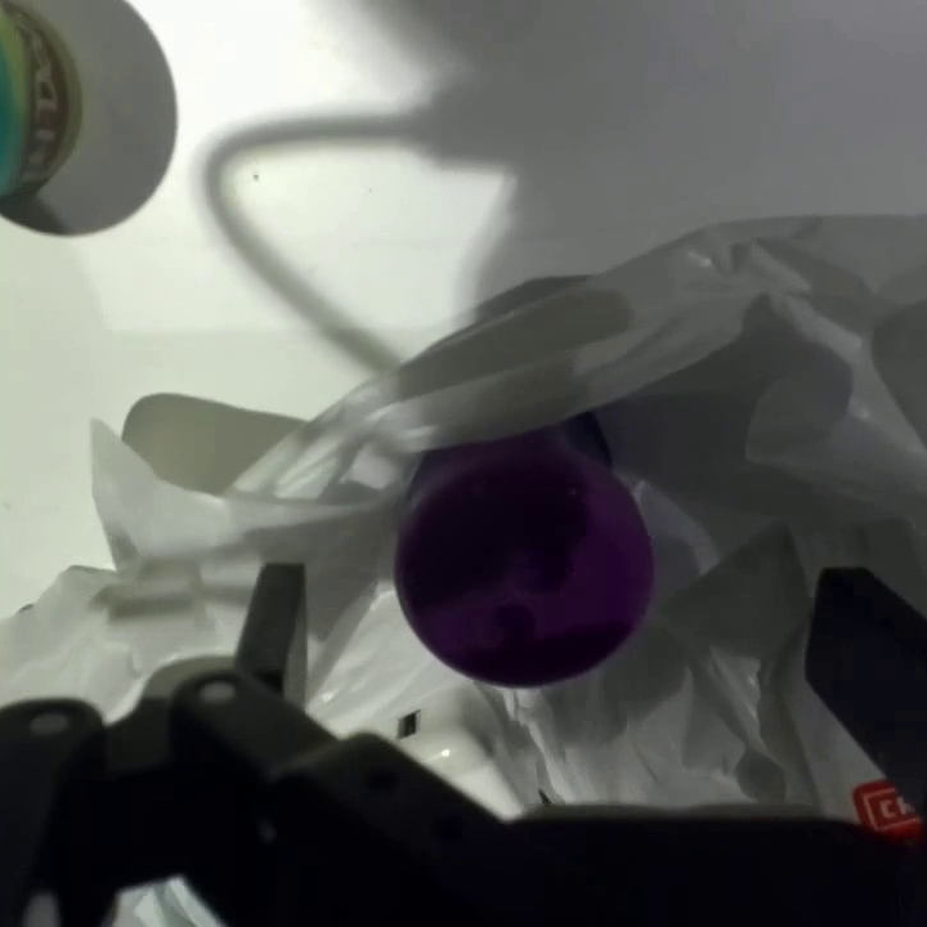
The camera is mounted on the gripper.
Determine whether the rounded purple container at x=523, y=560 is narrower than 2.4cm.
Nope
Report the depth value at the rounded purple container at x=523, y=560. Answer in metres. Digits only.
0.160
